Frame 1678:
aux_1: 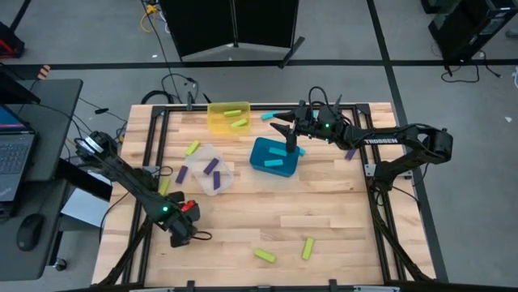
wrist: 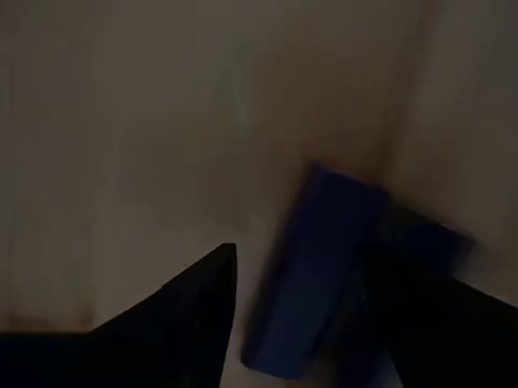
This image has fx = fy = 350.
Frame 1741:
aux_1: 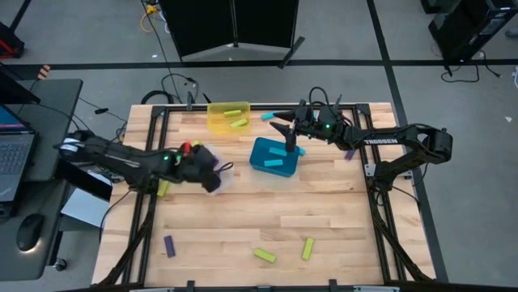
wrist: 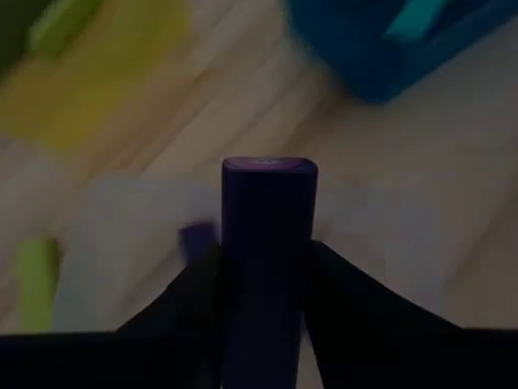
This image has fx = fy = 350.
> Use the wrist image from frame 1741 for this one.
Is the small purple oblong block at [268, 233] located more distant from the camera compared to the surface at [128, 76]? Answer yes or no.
no
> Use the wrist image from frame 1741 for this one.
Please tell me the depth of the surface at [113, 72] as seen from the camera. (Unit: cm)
approx. 28.2 cm
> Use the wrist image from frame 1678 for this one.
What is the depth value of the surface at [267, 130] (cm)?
approx. 10.8 cm
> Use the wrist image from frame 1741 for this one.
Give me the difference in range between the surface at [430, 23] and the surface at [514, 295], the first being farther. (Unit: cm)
approx. 4.9 cm
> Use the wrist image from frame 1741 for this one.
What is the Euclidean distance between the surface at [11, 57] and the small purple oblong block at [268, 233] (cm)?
approx. 32.4 cm
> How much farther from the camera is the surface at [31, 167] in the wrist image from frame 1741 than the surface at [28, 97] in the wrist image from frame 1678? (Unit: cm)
16.0 cm
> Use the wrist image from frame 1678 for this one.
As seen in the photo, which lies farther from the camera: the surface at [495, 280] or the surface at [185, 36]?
the surface at [495, 280]
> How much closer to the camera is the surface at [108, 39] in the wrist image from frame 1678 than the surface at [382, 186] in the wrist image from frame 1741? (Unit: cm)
14.8 cm
